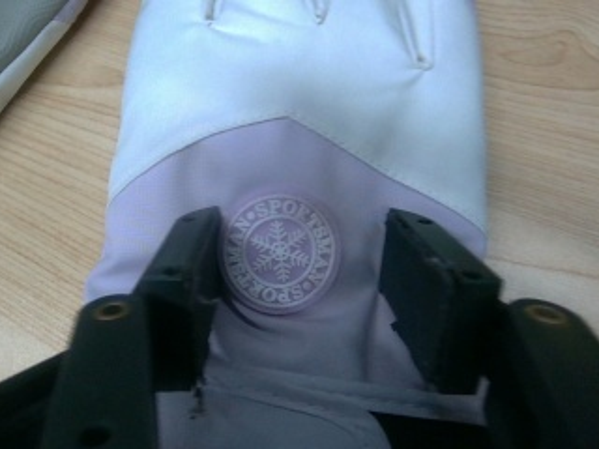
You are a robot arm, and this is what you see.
the point at [133, 156] depth from viewpoint - 9.0 cm
viewer distance to the pale glove located at [306, 120] - 10.5 cm
the pale glove located at [306, 120] / the point at [133, 156] distance - 4.3 cm
camera-to-point at [186, 92] distance - 10.7 cm
measured depth of the point at [343, 55] - 11.4 cm
the point at [47, 199] range from camera - 13.6 cm
